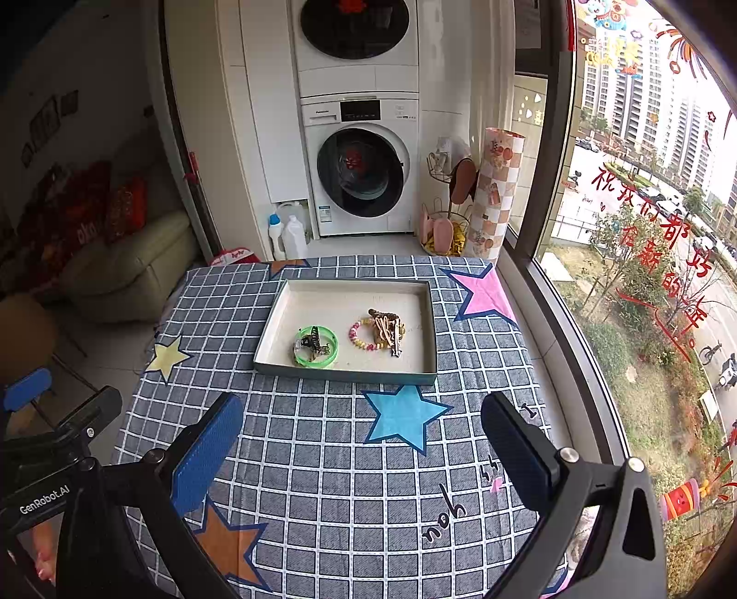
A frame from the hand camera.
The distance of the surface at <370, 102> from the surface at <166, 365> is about 1.361 metres.
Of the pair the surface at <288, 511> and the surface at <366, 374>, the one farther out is the surface at <366, 374>.
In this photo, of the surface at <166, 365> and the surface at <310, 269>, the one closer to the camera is the surface at <166, 365>.
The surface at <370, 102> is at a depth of 1.093 metres.
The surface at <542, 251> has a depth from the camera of 1.164 metres.
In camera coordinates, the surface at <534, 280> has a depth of 1.116 metres.
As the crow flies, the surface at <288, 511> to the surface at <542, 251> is 1.434 metres.
